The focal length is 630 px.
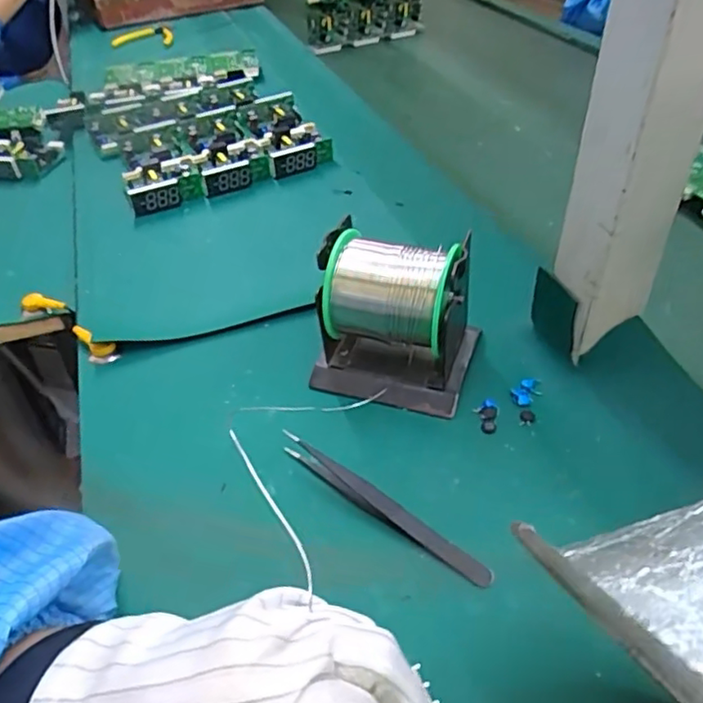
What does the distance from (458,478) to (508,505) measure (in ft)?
0.098

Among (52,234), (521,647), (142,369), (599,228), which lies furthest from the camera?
(52,234)

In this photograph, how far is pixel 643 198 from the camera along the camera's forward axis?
308 millimetres

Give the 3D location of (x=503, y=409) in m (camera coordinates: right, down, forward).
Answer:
(0.090, 0.034, 0.373)

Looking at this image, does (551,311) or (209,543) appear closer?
(209,543)

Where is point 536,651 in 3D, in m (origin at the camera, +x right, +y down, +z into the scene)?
(0.079, 0.128, 0.268)

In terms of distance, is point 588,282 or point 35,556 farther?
point 588,282

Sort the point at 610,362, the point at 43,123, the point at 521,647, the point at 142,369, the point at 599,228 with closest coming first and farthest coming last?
the point at 521,647 < the point at 599,228 < the point at 610,362 < the point at 142,369 < the point at 43,123

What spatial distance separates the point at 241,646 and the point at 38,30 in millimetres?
1362

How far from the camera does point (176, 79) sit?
0.804m

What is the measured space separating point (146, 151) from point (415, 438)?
477 millimetres

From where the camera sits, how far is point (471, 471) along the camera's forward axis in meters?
0.341

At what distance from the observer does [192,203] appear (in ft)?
1.944

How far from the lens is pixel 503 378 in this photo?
391mm

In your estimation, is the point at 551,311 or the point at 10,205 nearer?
the point at 551,311

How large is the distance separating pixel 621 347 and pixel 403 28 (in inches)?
29.51

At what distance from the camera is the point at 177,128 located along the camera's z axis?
2.263 feet

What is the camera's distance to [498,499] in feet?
1.064

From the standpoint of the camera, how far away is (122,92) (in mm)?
792

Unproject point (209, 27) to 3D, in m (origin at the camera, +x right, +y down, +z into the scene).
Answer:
(-0.231, -0.529, 1.024)

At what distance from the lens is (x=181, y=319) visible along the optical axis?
1.496ft

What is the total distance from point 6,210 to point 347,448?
54.3 centimetres

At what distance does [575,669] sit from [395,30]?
915 mm
